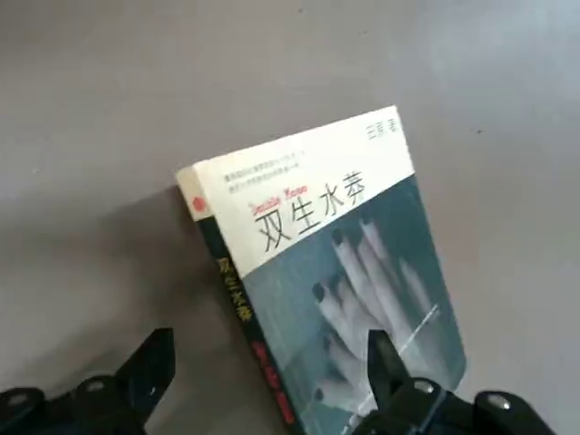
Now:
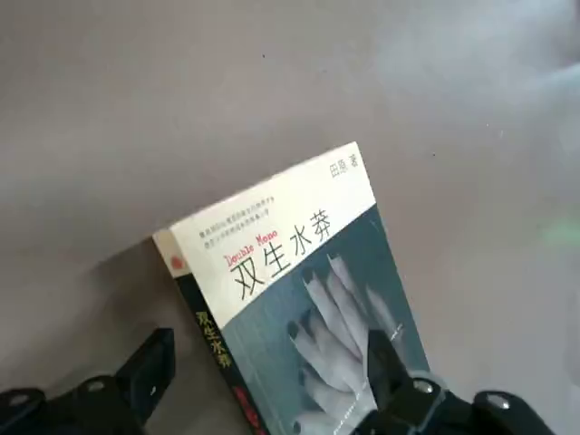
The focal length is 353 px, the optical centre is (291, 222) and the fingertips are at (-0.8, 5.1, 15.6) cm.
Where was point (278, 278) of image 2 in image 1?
[306, 235]
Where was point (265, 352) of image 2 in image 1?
[289, 311]
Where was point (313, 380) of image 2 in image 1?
[338, 347]
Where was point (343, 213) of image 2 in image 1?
[379, 178]
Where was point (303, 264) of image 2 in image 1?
[333, 225]
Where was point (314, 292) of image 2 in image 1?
[344, 256]
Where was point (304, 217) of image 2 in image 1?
[336, 177]
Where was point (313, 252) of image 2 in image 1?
[344, 214]
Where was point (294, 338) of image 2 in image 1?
[320, 301]
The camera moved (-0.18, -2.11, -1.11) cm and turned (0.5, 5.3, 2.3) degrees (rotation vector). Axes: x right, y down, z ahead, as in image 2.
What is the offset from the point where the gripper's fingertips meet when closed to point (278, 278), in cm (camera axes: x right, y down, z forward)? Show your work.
Same point in image 1: (306, 235)
Lens distortion: small
Corrected for the turn = (306, 235) rotated by (-0.5, -5.3, -2.3) degrees = (274, 238)
Disparity in y = 238 − 278 = -40 px
Pixels from centre = 238 − 222 = 16 px
Depth = (focal length × move down − pixels from centre × move ahead) / disparity = (353 × (-2.11) − 16 × (-1.11)) / (-40) = (-744.83 − (-17.76)) / (-40) = -727.07 / (-40) = 18.2 cm
Right of the camera = (x − centre x) × depth / focal length = (278 − 291) × 18.2 / 353 = -0.7 cm
Down from the camera = (y − centre y) × depth / focal length = (278 − 222) × 18.2 / 353 = 2.9 cm
Offset = (right, down, depth) − fingertips = (-0.7, 2.9, 18.2) − (-0.8, 5.1, 15.6) = (0.1, -2.2, 2.6) cm
If I closed now, would that point be between the fingertips? no
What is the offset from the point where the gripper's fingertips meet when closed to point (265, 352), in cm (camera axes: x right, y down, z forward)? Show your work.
Same point in image 1: (289, 311)
Lens distortion: small
Corrected for the turn = (289, 311) rotated by (-0.5, -5.3, -2.3) degrees = (260, 315)
Disparity in y = 315 − 352 = -37 px
Pixels from centre = 315 − 222 = 93 px
Depth = (focal length × move down − pixels from centre × move ahead) / disparity = (353 × (-2.11) − 93 × (-1.11)) / (-37) = (-744.83 − (-103.23)) / (-37) = -641.6 / (-37) = 17.3 cm
Right of the camera = (x − centre x) × depth / focal length = (265 − 291) × 17.3 / 353 = -1.3 cm
Down from the camera = (y − centre y) × depth / focal length = (352 − 222) × 17.3 / 353 = 6.4 cm
Offset = (right, down, depth) − fingertips = (-1.3, 6.4, 17.3) − (-0.8, 5.1, 15.6) = (-0.5, 1.3, 1.7) cm
If I closed now, would that point be between the fingertips? no
